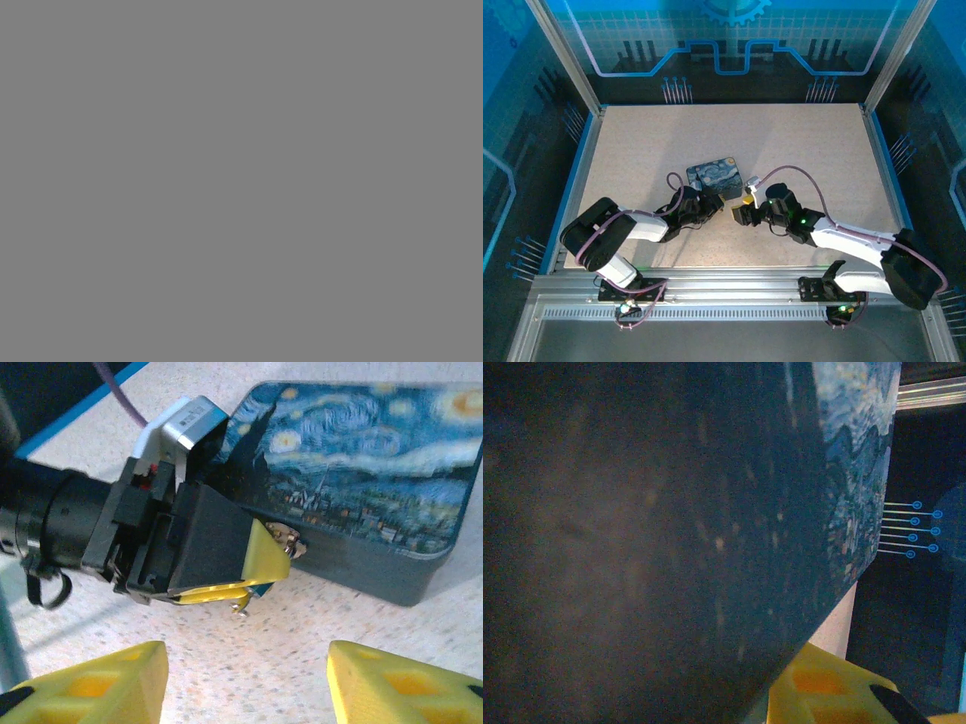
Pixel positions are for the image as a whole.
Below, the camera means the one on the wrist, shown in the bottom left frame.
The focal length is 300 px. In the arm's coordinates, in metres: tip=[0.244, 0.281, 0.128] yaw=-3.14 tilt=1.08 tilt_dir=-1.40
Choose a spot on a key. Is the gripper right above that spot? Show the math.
Key: pixel (290, 543)
Where the gripper would land: (303, 699)
Gap right in the image: about 0.009 m (measured parallel to the ground, though from here the point appears left of the landing spot)
Gap up in the image: about 0.081 m
Image right, in the arm's axes = (cos(yaw), sin(yaw)) = (cos(-3.14), sin(-3.14)) = (-1.000, -0.002)
Image up, in the arm's axes = (-sin(yaw), cos(yaw)) = (0.002, -1.000)
Move = gap right * image right + gap up * image up = 0.009 * (-1.000, -0.002) + 0.081 * (0.002, -1.000) = (-0.009, -0.081) m
Target = tip + move = (0.244, 0.281) + (-0.009, -0.081) = (0.235, 0.200) m
Distance to move = sqrt((-0.009)^2 + (-0.081)^2) = 0.081 m
Lined up (within 0.02 m)? 0.081 >= 0.02, so no
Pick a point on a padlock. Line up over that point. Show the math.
Padlock: pixel (257, 587)
Where the gripper would land: (303, 699)
Gap right in the image: about -0.013 m
Gap up in the image: about 0.055 m
Image right, in the arm's axes = (cos(yaw), sin(yaw)) = (cos(-3.14), sin(-3.14)) = (-1.000, -0.002)
Image up, in the arm's axes = (-sin(yaw), cos(yaw)) = (0.002, -1.000)
Move = gap right * image right + gap up * image up = -0.013 * (-1.000, -0.002) + 0.055 * (0.002, -1.000) = (0.013, -0.055) m
Target = tip + move = (0.244, 0.281) + (0.013, -0.055) = (0.257, 0.226) m
Distance to move = sqrt(0.013^2 + (-0.055)^2) = 0.057 m
Lined up before moving (within 0.02 m)? 0.057 >= 0.02, so no
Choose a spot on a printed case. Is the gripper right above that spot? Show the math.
Printed case: pixel (362, 474)
Where the gripper would land: (303, 699)
Gap right in the image: about 0.058 m
Gap up in the image: about 0.107 m
Image right, in the arm's axes = (cos(yaw), sin(yaw)) = (cos(-3.14), sin(-3.14)) = (-1.000, -0.002)
Image up, in the arm's axes = (-sin(yaw), cos(yaw)) = (0.002, -1.000)
Move = gap right * image right + gap up * image up = 0.058 * (-1.000, -0.002) + 0.107 * (0.002, -1.000) = (-0.058, -0.107) m
Target = tip + move = (0.244, 0.281) + (-0.058, -0.107) = (0.186, 0.174) m
Distance to move = sqrt((-0.058)^2 + (-0.107)^2) = 0.122 m
Lined up (within 0.02 m)? 0.122 >= 0.02, so no
